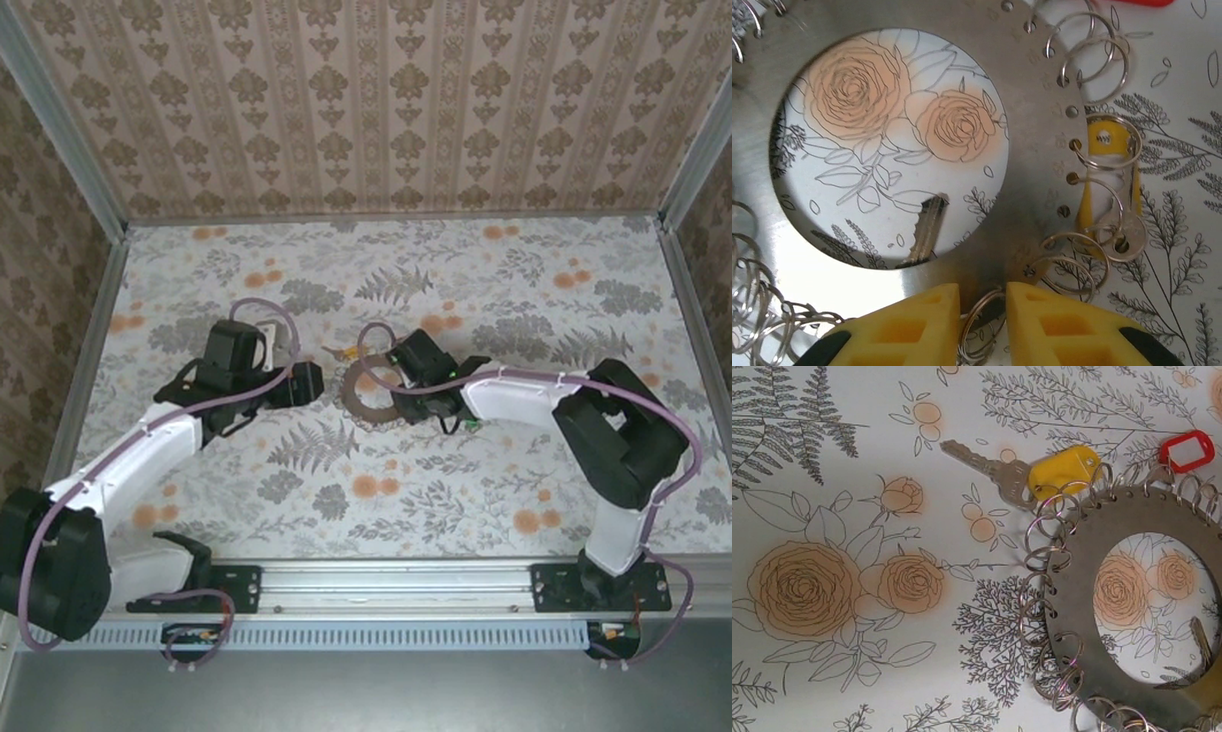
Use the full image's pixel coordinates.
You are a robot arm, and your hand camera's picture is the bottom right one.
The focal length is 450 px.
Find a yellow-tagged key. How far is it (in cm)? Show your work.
Location: (1062, 469)
Edges: (1056, 453), (1073, 494)
Apparent size = √((1073 - 1056)² + (494 - 453)²) = 44 px
Actual size ≈ 2.3 cm
Depth = focal length × actual size / apparent size = 450 × 2.3 / 44 = 23.5 cm
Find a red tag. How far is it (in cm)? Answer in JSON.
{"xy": [1185, 451], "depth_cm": 27.6}
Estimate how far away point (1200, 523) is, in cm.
27.0
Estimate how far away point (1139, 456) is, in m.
0.261
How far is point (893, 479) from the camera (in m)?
0.199
